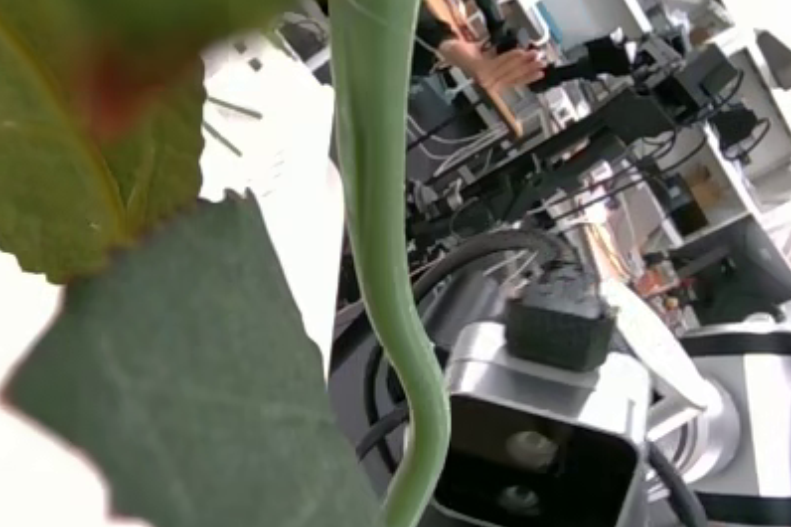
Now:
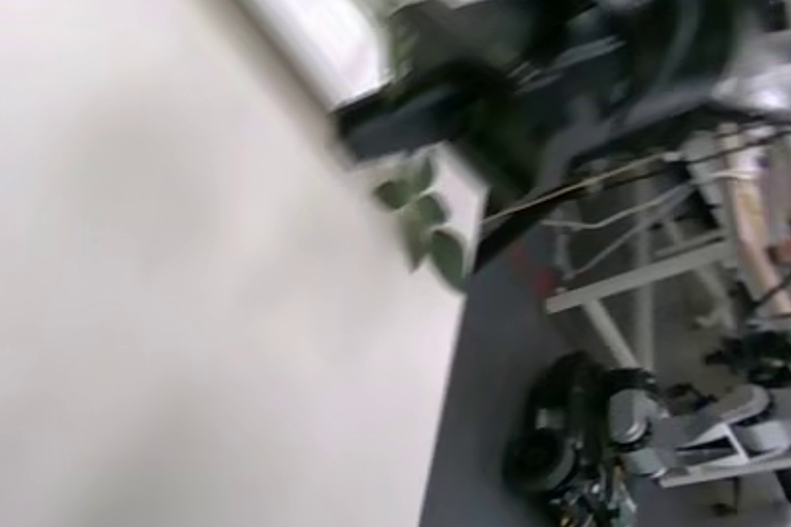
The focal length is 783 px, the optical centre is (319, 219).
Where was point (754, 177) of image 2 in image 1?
[605, 221]
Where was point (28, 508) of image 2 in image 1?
out of view
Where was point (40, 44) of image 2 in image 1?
out of view
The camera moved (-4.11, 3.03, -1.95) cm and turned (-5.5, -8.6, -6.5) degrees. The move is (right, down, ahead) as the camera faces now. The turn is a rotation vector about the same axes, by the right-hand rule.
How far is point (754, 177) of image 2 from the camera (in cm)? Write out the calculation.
In image 1: (605, 221)
Lens distortion: small
With the camera's turn undone = (605, 221) rotated by (5.5, 8.6, 6.5) degrees = (750, 185)
Parallax in y = 185 - 177 = 8 px, too small to triangulate
Estimated depth ~ 295.9 cm
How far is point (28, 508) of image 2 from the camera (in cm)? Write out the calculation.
In image 1: out of view, so can't triangulate
Estimated depth ~ 35.3 cm
